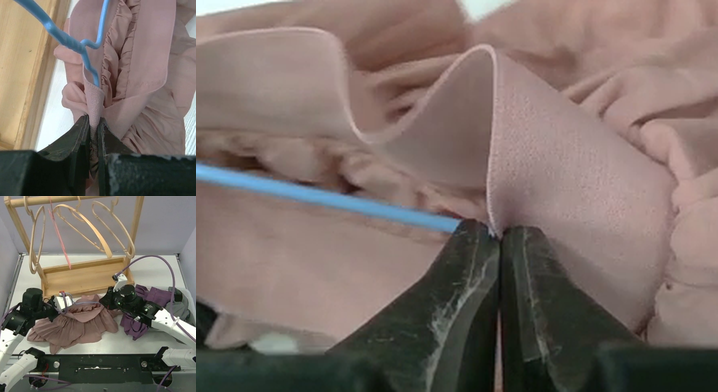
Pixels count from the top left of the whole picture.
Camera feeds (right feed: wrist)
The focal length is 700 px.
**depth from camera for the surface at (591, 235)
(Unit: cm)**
I'd say 18.3cm.

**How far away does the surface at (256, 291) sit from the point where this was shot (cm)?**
I'd estimate 24.3cm.

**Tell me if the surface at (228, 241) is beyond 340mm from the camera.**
no

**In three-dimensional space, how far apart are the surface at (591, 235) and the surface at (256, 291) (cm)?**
It's about 12.2cm.

